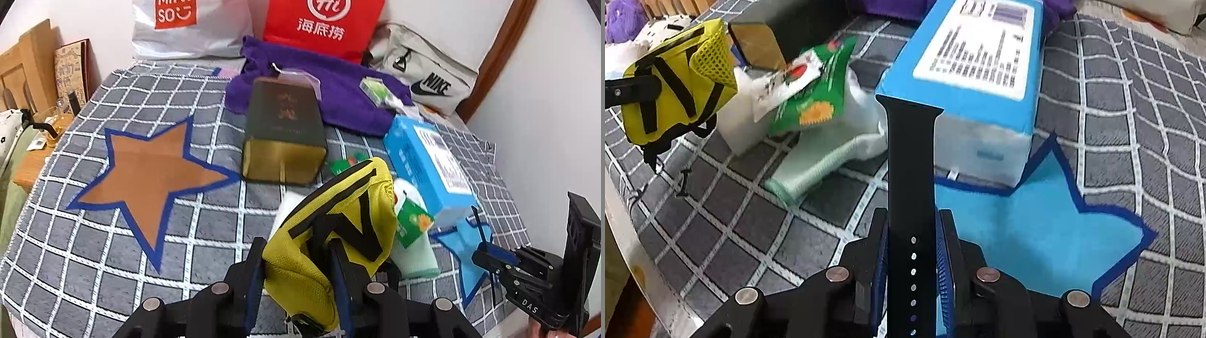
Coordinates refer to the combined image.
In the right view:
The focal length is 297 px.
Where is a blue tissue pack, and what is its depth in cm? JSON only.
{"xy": [984, 66], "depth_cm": 16.5}
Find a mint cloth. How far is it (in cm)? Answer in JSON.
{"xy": [811, 167], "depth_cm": 16.6}
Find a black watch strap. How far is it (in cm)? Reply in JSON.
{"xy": [910, 200], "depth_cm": 11.2}
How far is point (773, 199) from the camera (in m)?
0.187
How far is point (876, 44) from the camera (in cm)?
28.5
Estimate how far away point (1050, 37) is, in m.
0.274
